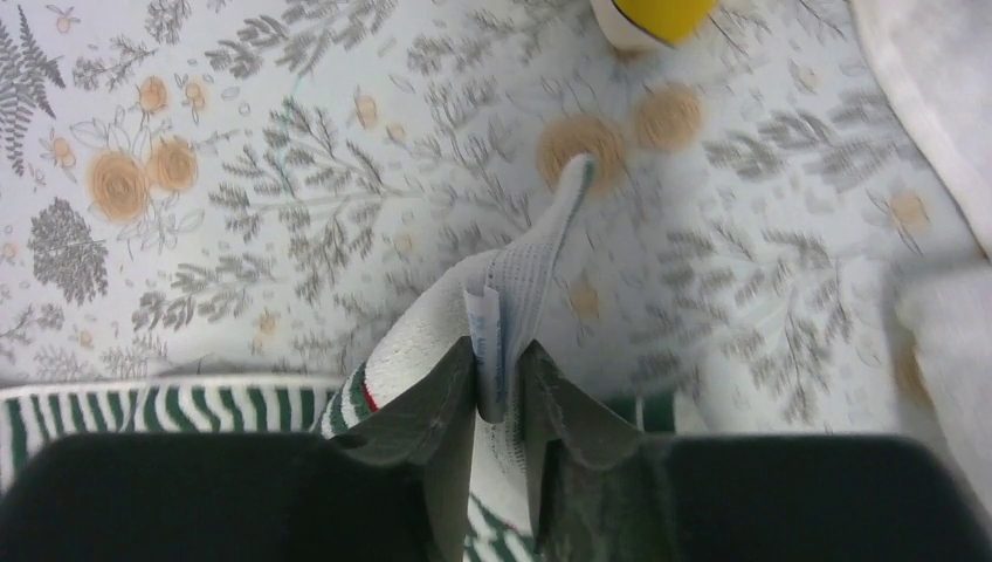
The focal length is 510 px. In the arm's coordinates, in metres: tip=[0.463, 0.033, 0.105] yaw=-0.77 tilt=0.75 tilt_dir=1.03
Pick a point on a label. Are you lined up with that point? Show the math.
Label: pixel (480, 303)
Spot straight below the gripper: (497, 346)
Offset right in the image ≈ -0.005 m
Offset up in the image ≈ 0.014 m
Image right, in the arm's axes = (cos(yaw), sin(yaw)) = (cos(-0.77), sin(-0.77)) = (0.718, -0.696)
Image up, in the arm's axes = (-sin(yaw), cos(yaw)) = (0.696, 0.718)
Move = offset right × image right + offset up × image up = -0.005 × (0.718, -0.696) + 0.014 × (0.696, 0.718) = (0.006, 0.014) m
Target = tip + move = (0.463, 0.033) + (0.006, 0.014) = (0.469, 0.047) m
Length of the move = √(0.006² + 0.014²) = 0.015 m
Lined up (within 0.02 m)? 0.015 < 0.02, so yes
